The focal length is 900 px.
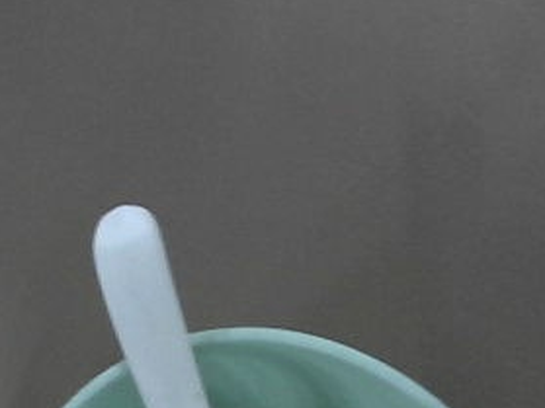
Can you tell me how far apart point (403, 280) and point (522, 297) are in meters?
0.032

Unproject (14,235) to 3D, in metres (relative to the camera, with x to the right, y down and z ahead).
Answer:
(-0.085, 0.010, 0.291)

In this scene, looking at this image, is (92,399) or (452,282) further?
(452,282)

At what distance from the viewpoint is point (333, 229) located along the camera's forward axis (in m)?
0.271

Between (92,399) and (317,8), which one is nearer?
(92,399)

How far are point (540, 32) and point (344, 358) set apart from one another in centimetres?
11.2

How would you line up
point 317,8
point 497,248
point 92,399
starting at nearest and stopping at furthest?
point 92,399
point 497,248
point 317,8

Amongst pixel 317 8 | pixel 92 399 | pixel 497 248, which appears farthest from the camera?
pixel 317 8

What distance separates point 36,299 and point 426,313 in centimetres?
12.2

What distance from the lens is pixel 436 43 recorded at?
0.896 feet

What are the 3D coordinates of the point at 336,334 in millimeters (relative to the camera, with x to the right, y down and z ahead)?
(18, 38, 266)

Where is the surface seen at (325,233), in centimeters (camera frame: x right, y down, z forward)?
(1.5, 0.9, 27.1)

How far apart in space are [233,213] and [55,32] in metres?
0.089

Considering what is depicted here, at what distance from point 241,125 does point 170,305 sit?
81 mm

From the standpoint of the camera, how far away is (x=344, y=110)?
27.6cm

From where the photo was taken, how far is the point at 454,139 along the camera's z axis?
26.8 centimetres

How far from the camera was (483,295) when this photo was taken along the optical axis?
0.260 metres

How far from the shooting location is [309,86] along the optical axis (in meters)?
0.279

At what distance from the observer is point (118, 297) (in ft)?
0.707

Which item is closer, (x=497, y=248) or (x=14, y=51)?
(x=497, y=248)

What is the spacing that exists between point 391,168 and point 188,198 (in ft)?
0.205

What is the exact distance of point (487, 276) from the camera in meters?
0.260

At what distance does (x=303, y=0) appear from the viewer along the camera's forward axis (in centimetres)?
28.3
